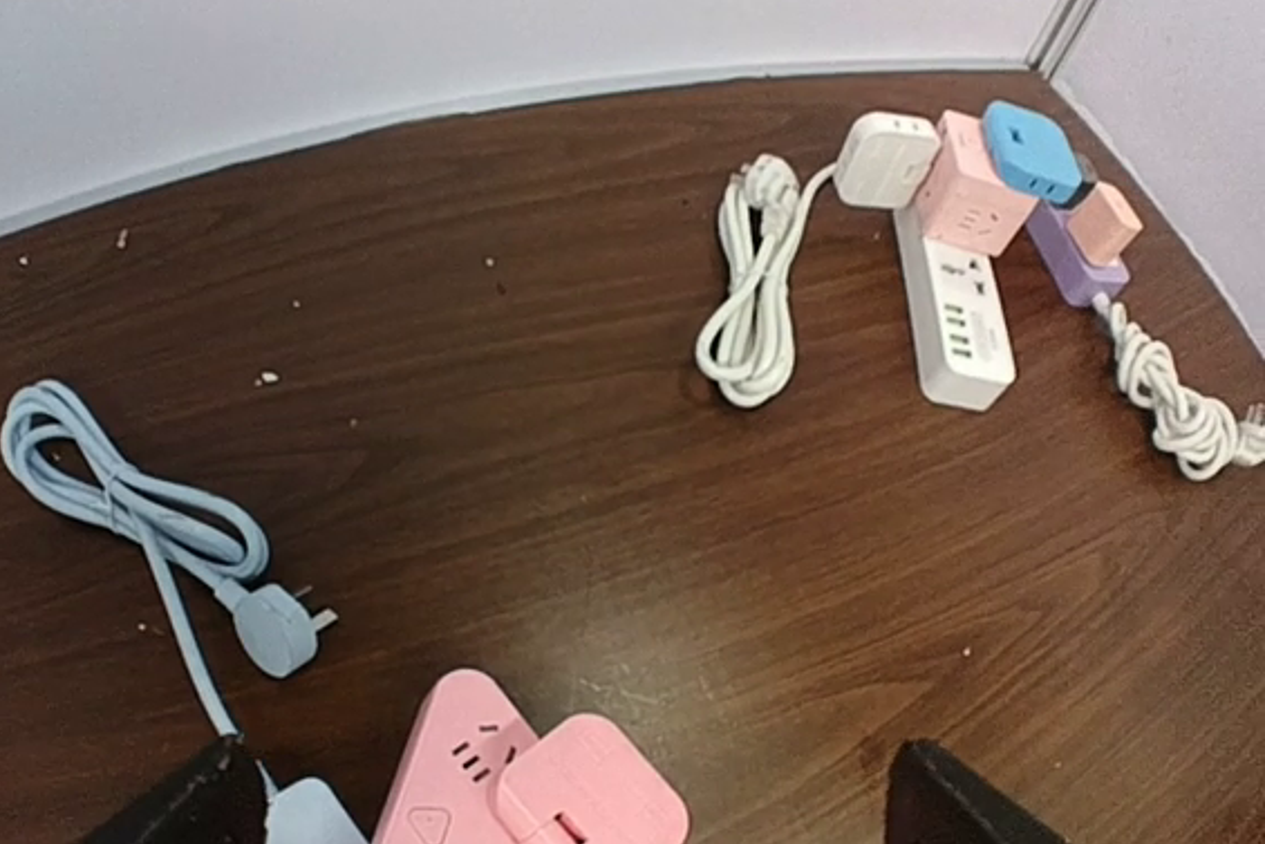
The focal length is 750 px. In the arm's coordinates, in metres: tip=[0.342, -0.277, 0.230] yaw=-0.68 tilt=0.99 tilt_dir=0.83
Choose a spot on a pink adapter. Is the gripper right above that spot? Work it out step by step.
Pink adapter: pixel (507, 820)
Where the gripper would land: (532, 810)
Offset right in the picture: about -0.009 m
Offset up in the picture: about -0.005 m
Picture right, in the arm's axes = (cos(yaw), sin(yaw)) = (cos(-0.68), sin(-0.68)) = (0.778, -0.629)
Picture up, in the arm's axes = (-sin(yaw), cos(yaw)) = (0.629, 0.778)
Move = offset right * picture right + offset up * picture up = -0.009 * (0.778, -0.629) + (-0.005) * (0.629, 0.778) = (-0.010, 0.002) m
Target = tip + move = (0.342, -0.277) + (-0.010, 0.002) = (0.332, -0.275) m
Distance to move = sqrt((-0.010)^2 + 0.002^2) = 0.010 m
Lined up (within 0.02 m)? 0.010 < 0.02, so yes
